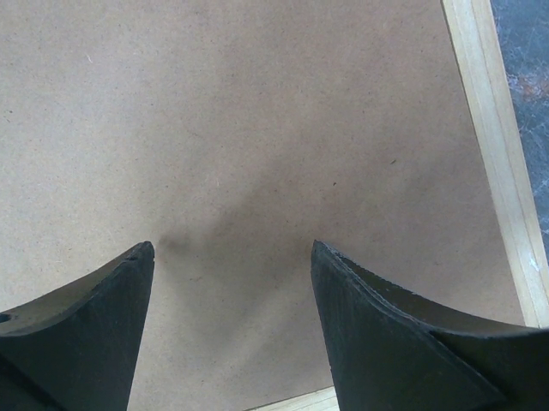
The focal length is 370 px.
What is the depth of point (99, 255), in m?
0.167
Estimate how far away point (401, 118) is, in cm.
15.3
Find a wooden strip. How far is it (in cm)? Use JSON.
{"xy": [469, 16], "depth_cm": 14.3}
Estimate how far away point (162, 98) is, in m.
0.153
